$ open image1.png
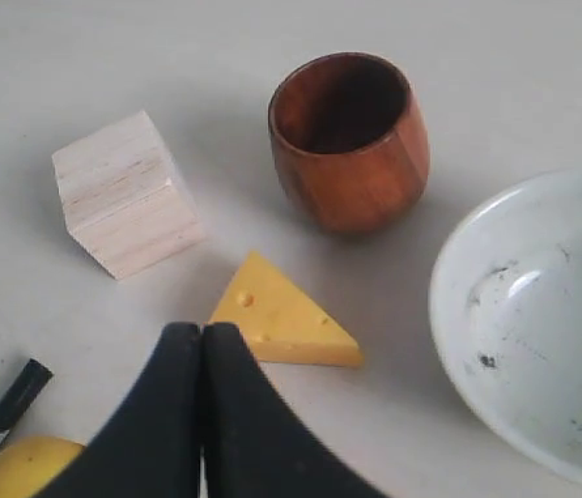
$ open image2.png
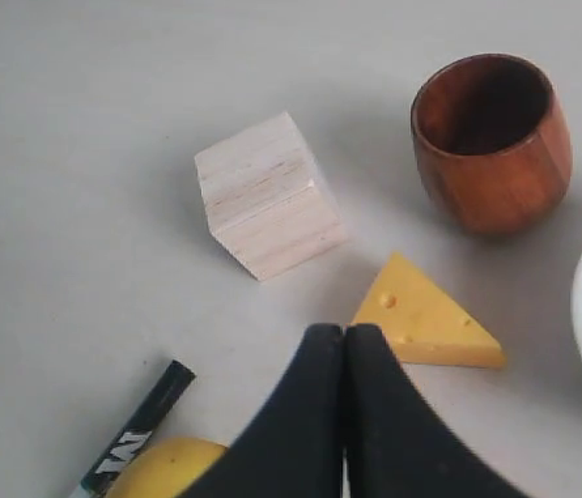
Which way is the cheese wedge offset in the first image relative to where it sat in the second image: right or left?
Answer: left
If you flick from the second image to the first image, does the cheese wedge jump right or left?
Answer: left
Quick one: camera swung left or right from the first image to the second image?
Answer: left
